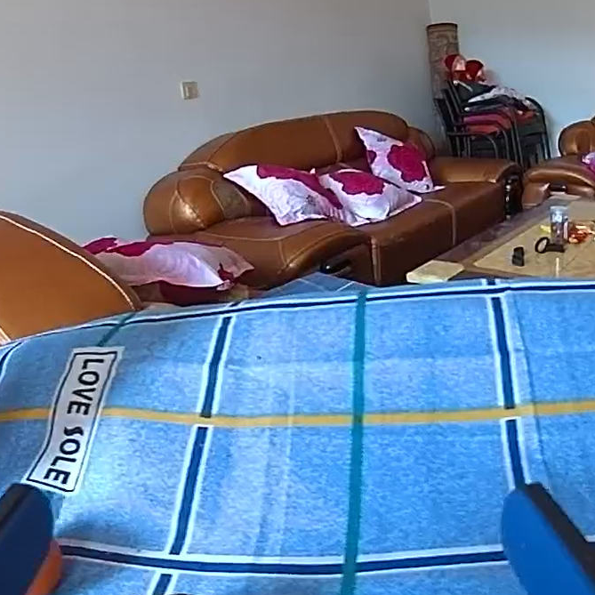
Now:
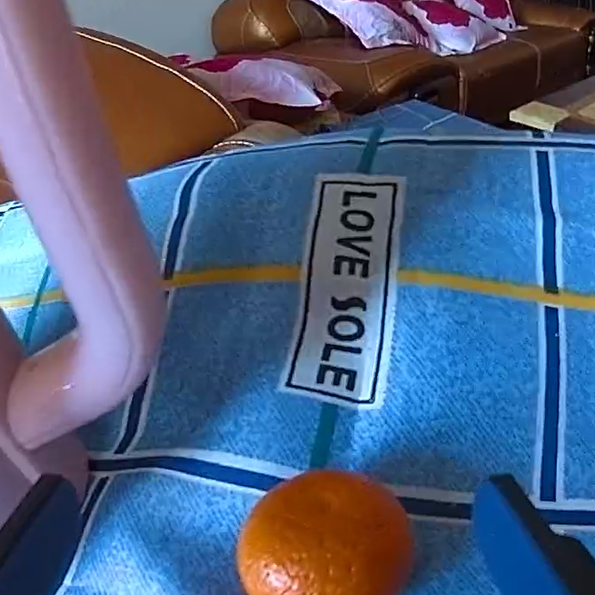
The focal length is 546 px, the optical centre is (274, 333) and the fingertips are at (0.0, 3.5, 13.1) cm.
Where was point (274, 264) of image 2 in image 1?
[37, 408]
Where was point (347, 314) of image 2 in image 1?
[71, 438]
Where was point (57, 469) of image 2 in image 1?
out of view
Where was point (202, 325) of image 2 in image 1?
out of view
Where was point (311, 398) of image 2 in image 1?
[40, 487]
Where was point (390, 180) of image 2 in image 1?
[114, 349]
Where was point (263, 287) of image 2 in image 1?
[30, 422]
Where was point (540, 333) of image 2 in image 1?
[188, 444]
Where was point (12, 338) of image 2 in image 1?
out of view
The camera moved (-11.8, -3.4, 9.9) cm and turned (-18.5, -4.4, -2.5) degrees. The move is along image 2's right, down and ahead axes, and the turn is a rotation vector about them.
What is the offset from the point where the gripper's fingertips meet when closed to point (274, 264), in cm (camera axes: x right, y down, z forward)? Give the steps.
Same point in image 1: (37, 408)
Lens distortion: too large to triangulate
Depth ≈ 21.2 cm
Right of the camera = (x - centre x) * depth / focal length = (274 - 274) * 21.2 / 546 = 0.0 cm
Down from the camera = (y - centre y) * depth / focal length = (264 - 333) * 21.2 / 546 = -2.7 cm
Offset = (right, down, depth) - fingertips = (0.0, -2.7, 21.2) - (0.0, 3.5, 13.1) = (0.0, -6.2, 8.1) cm
Would the fingertips close on that exact spot? no
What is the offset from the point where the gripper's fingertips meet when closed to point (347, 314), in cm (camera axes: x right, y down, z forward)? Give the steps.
Same point in image 1: (71, 438)
Lens distortion: too large to triangulate
Depth ≈ 19.9 cm
Right of the camera = (x - centre x) * depth / focal length = (347 - 274) * 19.9 / 546 = 2.7 cm
Down from the camera = (y - centre y) * depth / focal length = (314 - 333) * 19.9 / 546 = -0.7 cm
Offset = (right, down, depth) - fingertips = (2.7, -0.7, 19.9) - (0.0, 3.5, 13.1) = (2.7, -4.2, 6.8) cm
Would the fingertips close on that exact spot? no
